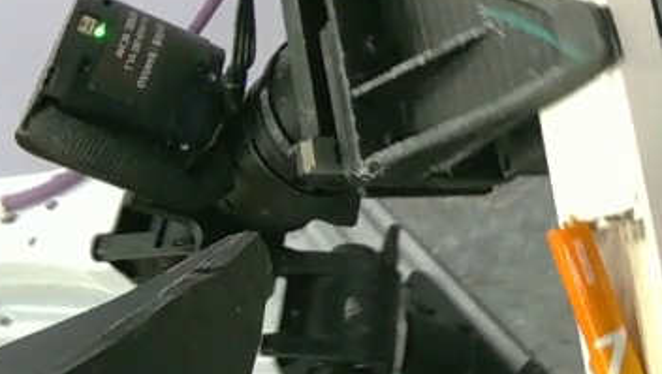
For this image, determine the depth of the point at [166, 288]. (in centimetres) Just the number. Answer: 12.0
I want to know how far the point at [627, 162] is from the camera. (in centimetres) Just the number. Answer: 17.2
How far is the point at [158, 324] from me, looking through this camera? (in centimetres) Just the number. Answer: 11.1
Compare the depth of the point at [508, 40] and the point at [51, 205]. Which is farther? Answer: point at [51, 205]
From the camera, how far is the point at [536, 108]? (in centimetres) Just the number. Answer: 19.3
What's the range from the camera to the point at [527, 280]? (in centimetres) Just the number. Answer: 55.2
